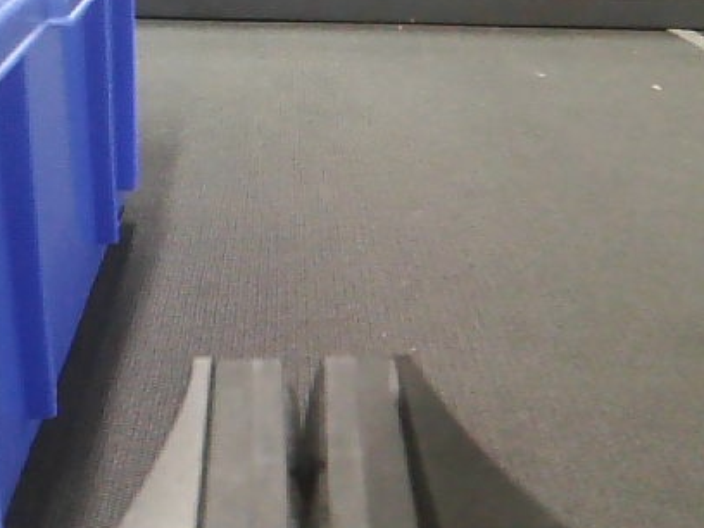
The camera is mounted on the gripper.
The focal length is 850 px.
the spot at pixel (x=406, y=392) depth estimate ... 4.1 inches
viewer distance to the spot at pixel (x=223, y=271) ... 17.5 inches
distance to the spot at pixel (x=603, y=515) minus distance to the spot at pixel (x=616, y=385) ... -2.5 inches
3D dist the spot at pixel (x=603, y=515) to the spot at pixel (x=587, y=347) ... 4.0 inches
